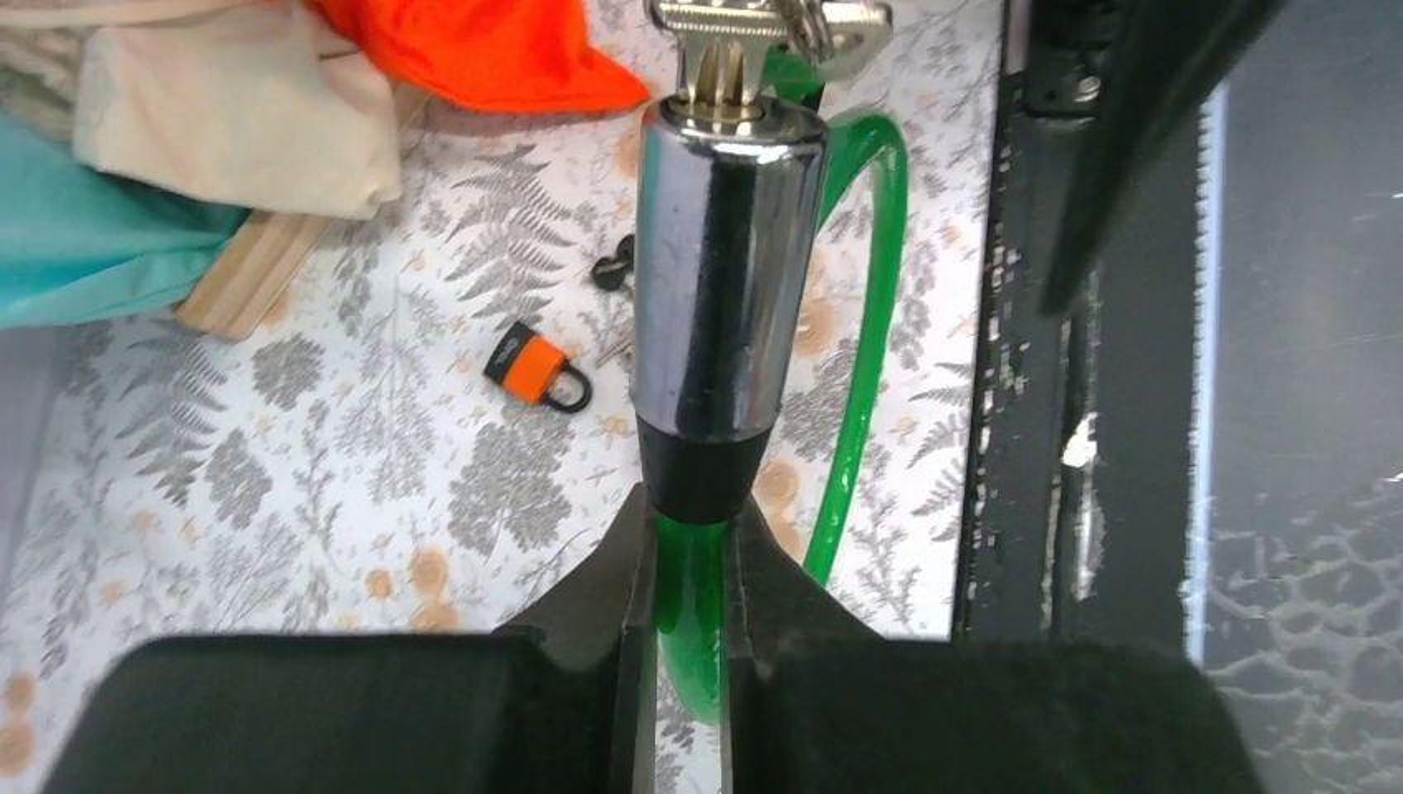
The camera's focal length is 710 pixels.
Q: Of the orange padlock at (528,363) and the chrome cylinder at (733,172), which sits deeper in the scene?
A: the orange padlock
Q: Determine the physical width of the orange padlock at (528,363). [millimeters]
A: ~42 mm
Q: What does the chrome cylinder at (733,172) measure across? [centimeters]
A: ~2.0 cm
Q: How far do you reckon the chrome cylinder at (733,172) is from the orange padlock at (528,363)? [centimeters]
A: ~42.4 cm
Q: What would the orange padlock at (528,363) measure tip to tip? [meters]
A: ~0.071 m
